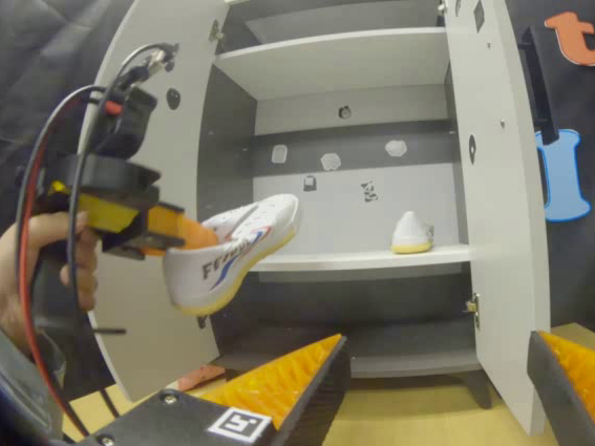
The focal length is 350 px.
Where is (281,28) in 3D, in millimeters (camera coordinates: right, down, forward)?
(-93, -551, 748)

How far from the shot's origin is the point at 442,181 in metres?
0.72

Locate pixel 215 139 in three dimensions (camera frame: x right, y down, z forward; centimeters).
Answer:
(-18.6, -19.0, 68.7)

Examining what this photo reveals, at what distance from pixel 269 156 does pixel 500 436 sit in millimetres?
827

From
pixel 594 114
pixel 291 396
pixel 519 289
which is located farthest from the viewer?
pixel 594 114

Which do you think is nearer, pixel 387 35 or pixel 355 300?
pixel 387 35

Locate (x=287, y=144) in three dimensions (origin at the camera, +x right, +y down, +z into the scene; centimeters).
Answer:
(-3.5, -22.1, 84.3)

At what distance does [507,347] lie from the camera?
28.6 centimetres

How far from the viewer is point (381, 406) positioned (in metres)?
0.51

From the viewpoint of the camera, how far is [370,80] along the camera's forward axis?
73.2 cm

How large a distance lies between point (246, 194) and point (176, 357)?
1.556ft

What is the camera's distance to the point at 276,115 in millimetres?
856

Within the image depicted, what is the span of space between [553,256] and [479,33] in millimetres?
774

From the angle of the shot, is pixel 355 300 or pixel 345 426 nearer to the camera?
pixel 345 426

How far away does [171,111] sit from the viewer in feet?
1.70

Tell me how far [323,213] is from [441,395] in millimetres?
522

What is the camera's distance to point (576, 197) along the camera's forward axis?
0.69m

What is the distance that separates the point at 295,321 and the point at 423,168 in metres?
0.52

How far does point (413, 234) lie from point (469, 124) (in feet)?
0.73

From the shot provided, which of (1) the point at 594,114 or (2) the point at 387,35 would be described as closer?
(2) the point at 387,35

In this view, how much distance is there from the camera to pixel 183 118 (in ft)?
1.81

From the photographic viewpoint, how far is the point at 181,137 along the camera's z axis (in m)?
0.55

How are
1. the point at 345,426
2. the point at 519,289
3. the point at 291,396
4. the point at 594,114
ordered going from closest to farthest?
the point at 291,396
the point at 519,289
the point at 345,426
the point at 594,114
